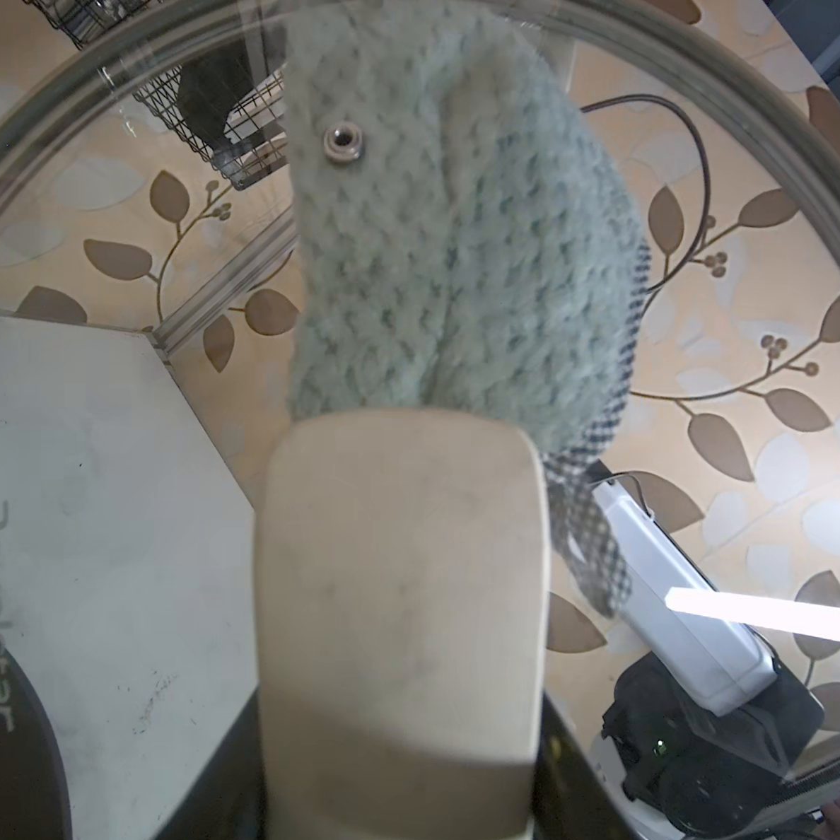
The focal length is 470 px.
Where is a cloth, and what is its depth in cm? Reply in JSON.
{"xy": [476, 249], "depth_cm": 8.6}
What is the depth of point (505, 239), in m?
0.087
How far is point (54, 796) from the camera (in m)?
0.249
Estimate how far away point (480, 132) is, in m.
0.086
